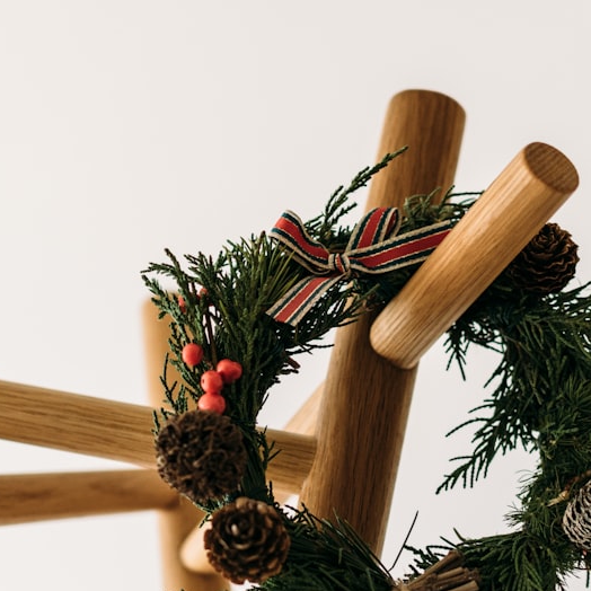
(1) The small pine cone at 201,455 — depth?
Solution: About 32.8 in.
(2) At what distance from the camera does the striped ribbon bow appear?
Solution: About 35.7 in.
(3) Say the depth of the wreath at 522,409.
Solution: About 37.3 in.
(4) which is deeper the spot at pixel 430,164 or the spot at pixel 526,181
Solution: The spot at pixel 430,164.
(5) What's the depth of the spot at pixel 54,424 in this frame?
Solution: About 38.8 in.
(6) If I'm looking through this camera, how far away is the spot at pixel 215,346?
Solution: About 35.2 in.
